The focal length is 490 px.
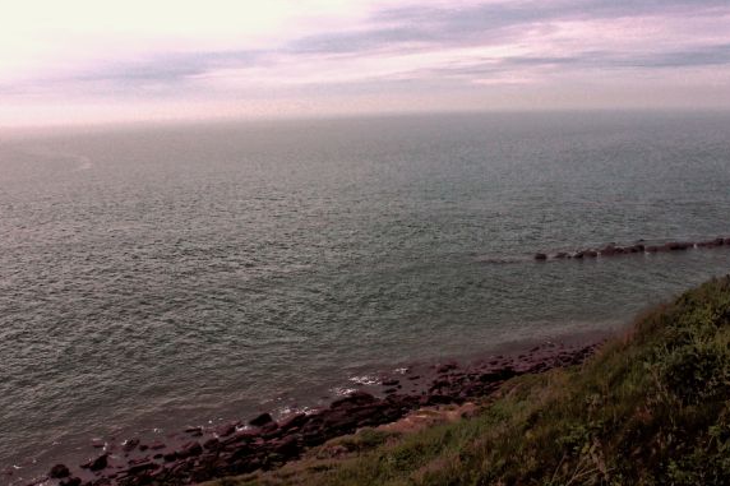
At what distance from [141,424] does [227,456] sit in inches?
361

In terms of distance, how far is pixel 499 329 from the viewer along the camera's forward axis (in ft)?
157

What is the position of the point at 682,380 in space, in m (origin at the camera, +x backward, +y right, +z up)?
(-11.52, 7.61, -3.32)

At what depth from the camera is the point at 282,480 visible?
962 inches

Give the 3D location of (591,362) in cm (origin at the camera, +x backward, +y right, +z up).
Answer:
(-1833, 859, -455)

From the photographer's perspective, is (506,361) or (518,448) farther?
(506,361)

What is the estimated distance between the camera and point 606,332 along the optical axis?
4521cm

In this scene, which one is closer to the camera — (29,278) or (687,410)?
(687,410)

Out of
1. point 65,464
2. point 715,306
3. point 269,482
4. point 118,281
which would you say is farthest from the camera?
point 118,281

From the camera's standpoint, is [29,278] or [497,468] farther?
[29,278]

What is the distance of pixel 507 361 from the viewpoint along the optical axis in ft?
139

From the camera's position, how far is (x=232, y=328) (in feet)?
159

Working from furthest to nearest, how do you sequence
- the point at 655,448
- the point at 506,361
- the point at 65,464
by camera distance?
the point at 506,361, the point at 65,464, the point at 655,448

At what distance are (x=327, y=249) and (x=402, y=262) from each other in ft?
40.4

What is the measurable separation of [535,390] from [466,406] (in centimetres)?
977

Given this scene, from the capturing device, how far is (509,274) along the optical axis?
58990 millimetres

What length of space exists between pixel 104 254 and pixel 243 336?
1378 inches

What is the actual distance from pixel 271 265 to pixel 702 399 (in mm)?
57493

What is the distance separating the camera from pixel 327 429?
33601mm

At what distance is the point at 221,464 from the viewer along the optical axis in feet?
99.7

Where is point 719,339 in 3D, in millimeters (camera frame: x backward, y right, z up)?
(-12515, 9279, -2551)

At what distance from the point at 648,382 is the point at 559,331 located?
37.0 metres

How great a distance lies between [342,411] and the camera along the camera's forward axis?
36.0 metres
